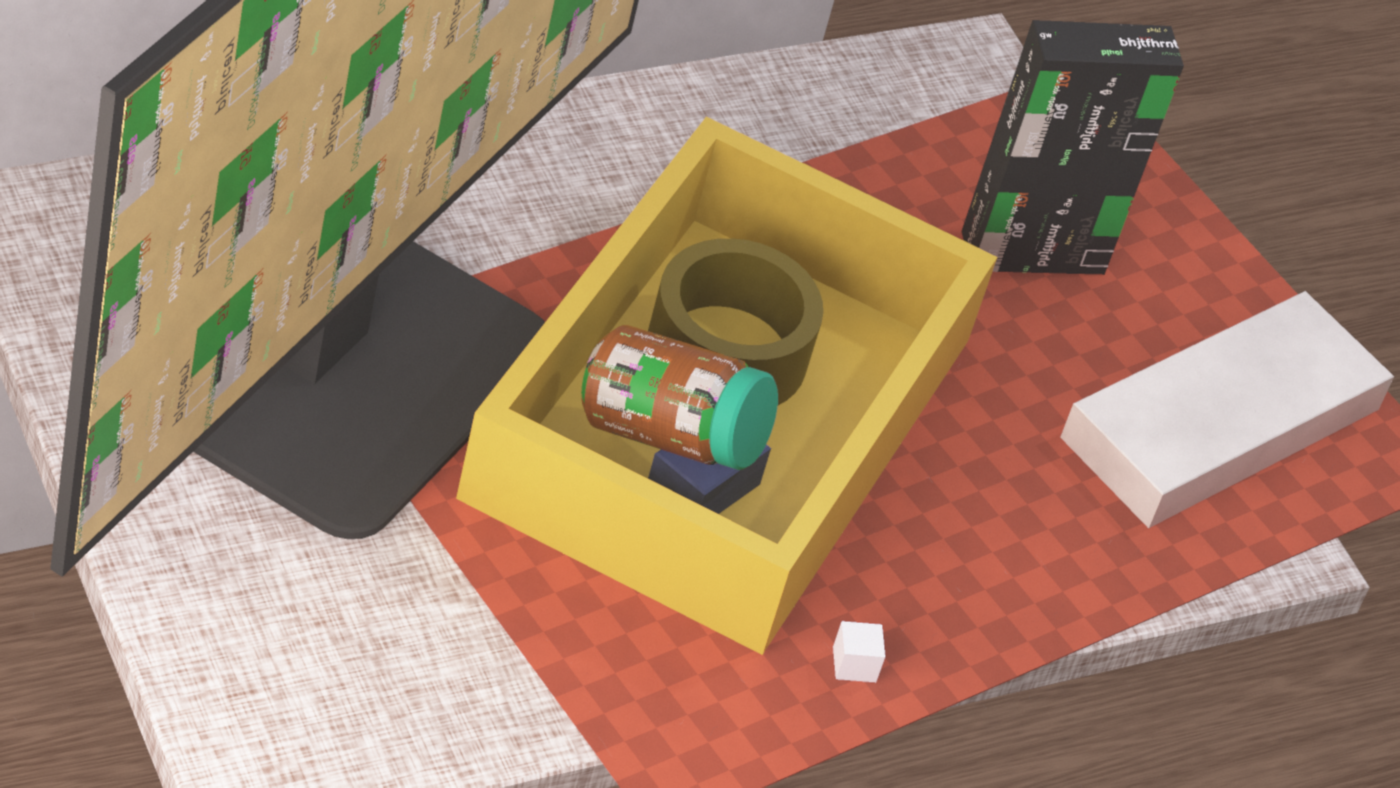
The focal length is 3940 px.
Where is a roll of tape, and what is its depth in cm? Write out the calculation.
Position in the image: (747, 290)
Edges: (667, 264), (813, 347)
Apparent span = sqrt((813 - 667)**2 + (347 - 264)**2) = 168 px
True span ~ 10.3 cm
Depth = focal length * true span / apparent span = 3940 * 10.3 / 168 = 241.6 cm
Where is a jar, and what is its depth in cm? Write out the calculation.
Position in the image: (679, 398)
Edges: (586, 368), (772, 427)
Apparent span = sqrt((772 - 586)**2 + (427 - 368)**2) = 195 px
True span ~ 11.2 cm
Depth = focal length * true span / apparent span = 3940 * 11.2 / 195 = 226.3 cm
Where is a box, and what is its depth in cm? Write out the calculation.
Position in the image: (1072, 145)
Edges: (998, 120), (1143, 169)
Apparent span = sqrt((1143 - 998)**2 + (169 - 120)**2) = 153 px
True span ~ 9.6 cm
Depth = focal length * true span / apparent span = 3940 * 9.6 / 153 = 247.2 cm
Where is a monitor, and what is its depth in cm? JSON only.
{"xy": [302, 250], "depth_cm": 214.0}
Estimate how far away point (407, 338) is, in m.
2.339
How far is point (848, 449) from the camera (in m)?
2.256
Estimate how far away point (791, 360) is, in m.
2.339
